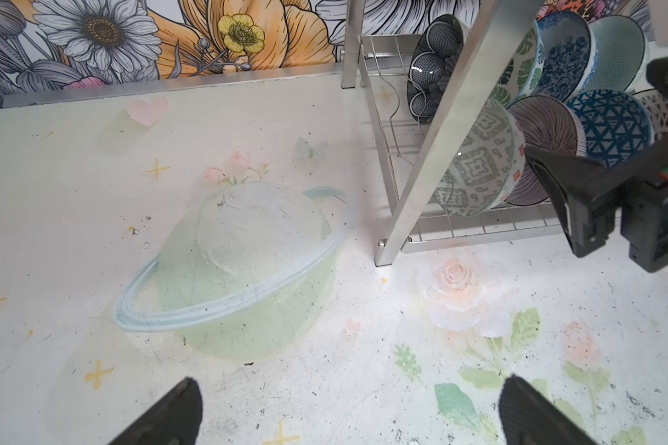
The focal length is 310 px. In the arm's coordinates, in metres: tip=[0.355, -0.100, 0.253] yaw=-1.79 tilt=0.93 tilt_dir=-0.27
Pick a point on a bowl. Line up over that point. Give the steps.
Bowl: at (494, 143)
Spot straight below the gripper: (333, 392)
Gap right in the picture: about 0.151 m
Gap up in the picture: about 0.203 m
Picture right, in the arm's axes = (cos(yaw), sin(yaw)) = (cos(-1.79), sin(-1.79)) = (-0.217, -0.976)
Picture up, in the arm's axes = (-sin(yaw), cos(yaw)) = (0.976, -0.217)
Move = gap right * picture right + gap up * picture up = 0.151 * (-0.217, -0.976) + 0.203 * (0.976, -0.217) = (0.165, -0.191) m
Target = tip + move = (0.355, -0.100) + (0.165, -0.191) = (0.520, -0.291) m
Length of the move = sqrt(0.165^2 + (-0.191)^2) = 0.252 m
Lined up before moving (within 0.02 m)? 0.252 >= 0.02, so no
